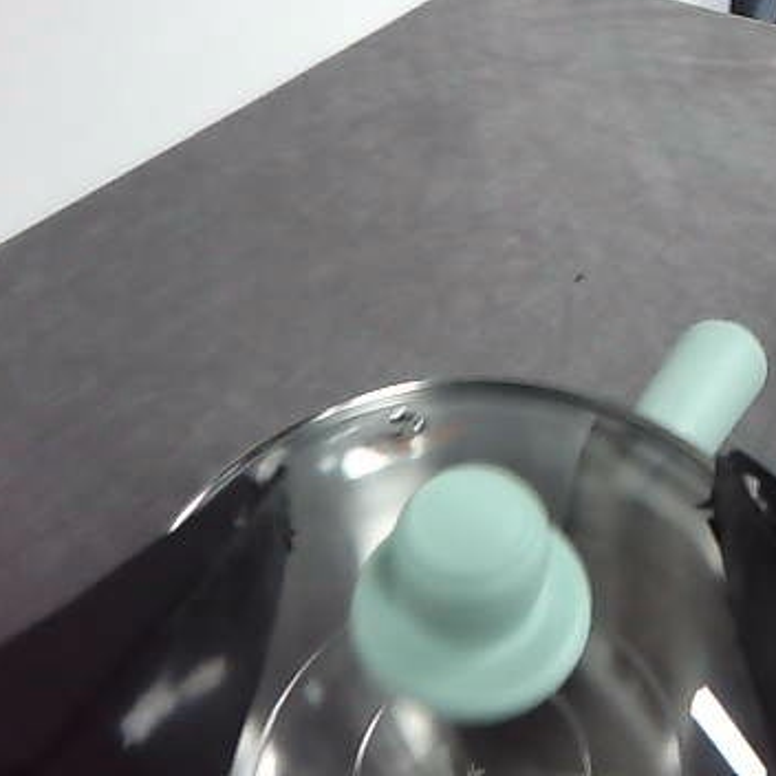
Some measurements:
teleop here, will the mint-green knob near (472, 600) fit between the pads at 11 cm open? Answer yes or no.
yes
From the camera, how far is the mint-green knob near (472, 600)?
Its depth is about 19.1 cm.
